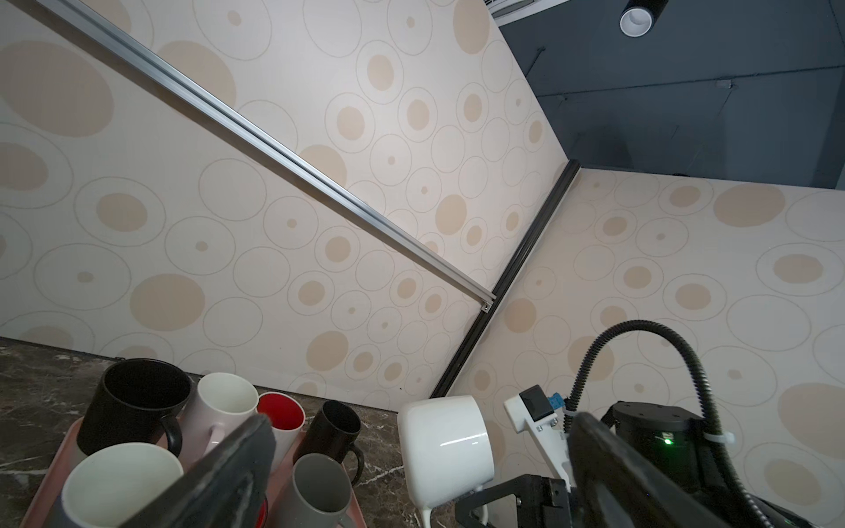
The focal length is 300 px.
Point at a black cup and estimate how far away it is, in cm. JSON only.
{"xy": [142, 393], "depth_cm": 37.5}
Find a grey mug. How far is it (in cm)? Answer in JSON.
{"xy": [318, 486], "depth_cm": 39.3}
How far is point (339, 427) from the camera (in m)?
0.559
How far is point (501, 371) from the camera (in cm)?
88.8
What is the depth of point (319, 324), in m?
0.708
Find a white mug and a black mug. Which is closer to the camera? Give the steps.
White mug: pixel (447, 453), depth: about 27.5 cm
Black mug: pixel (330, 435), depth: about 49.2 cm
Comparison: 27.5 < 49.2
Answer: white mug
